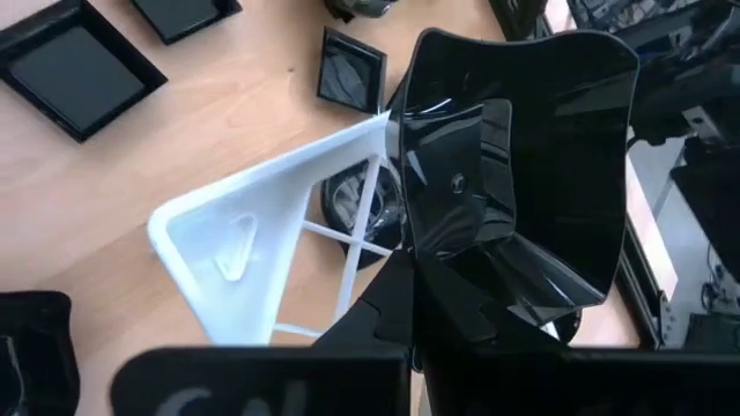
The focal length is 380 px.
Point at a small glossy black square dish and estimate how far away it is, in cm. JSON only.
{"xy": [73, 65], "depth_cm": 20.9}
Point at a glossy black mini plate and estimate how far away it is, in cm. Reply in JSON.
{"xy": [353, 62], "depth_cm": 32.0}
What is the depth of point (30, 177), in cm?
19.9
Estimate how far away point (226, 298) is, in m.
0.11
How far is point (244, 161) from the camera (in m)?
0.27
